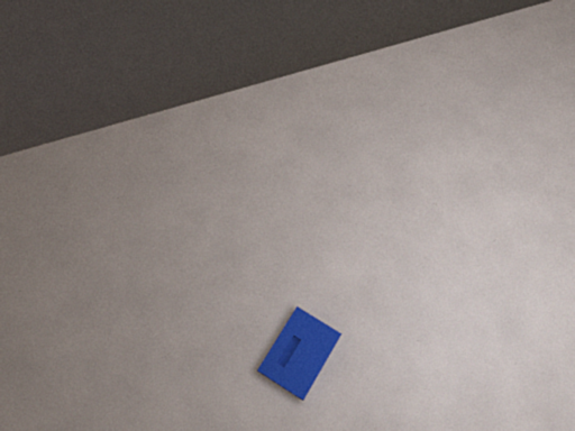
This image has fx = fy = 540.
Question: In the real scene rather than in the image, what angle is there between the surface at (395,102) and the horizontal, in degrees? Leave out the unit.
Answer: 0

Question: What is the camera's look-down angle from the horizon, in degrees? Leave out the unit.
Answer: 68

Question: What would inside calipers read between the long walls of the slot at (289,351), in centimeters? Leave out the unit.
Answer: 1.1

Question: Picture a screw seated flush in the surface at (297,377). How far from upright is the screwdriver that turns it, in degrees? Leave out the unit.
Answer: 0

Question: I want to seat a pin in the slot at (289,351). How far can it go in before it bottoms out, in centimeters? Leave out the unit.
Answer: 0.6

